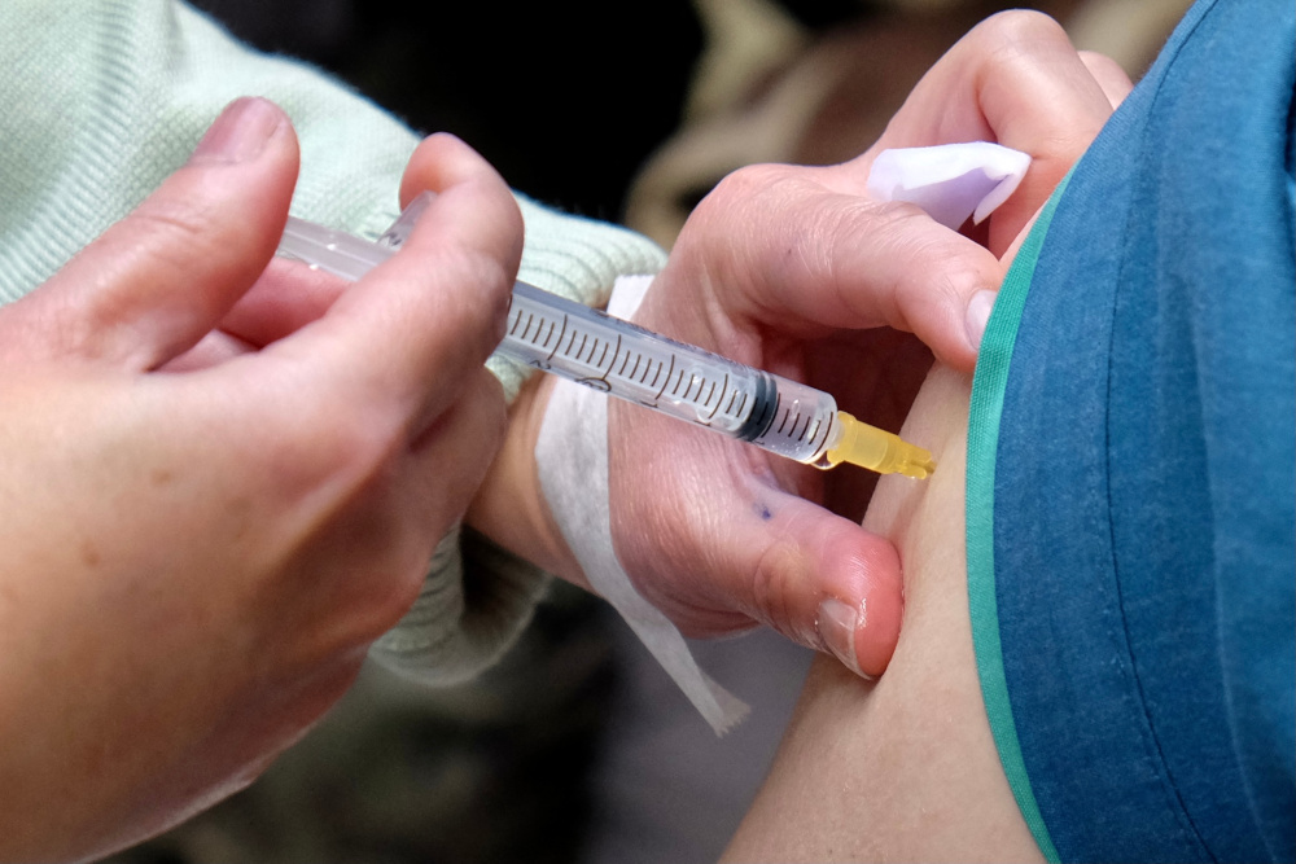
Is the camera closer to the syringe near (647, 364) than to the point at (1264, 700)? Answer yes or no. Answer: no
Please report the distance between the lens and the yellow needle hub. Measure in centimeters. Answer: 16.9cm
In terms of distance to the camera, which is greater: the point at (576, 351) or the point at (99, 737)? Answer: the point at (576, 351)
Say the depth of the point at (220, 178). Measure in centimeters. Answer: 14.3cm
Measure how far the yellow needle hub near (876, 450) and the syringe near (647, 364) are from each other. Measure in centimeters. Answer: 3.3cm
